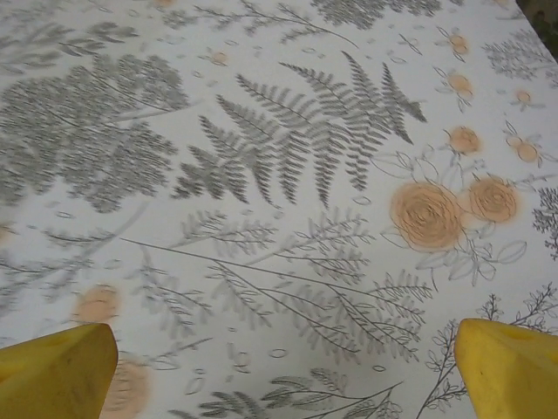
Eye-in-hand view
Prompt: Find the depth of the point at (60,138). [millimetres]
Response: 192 millimetres.

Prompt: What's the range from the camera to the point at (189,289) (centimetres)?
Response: 16.6 centimetres.

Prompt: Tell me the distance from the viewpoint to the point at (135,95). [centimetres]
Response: 20.5 centimetres.

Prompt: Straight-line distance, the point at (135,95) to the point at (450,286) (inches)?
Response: 8.2 inches.

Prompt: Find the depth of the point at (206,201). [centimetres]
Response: 18.3 centimetres.

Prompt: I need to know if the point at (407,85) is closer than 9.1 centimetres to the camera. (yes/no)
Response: No.

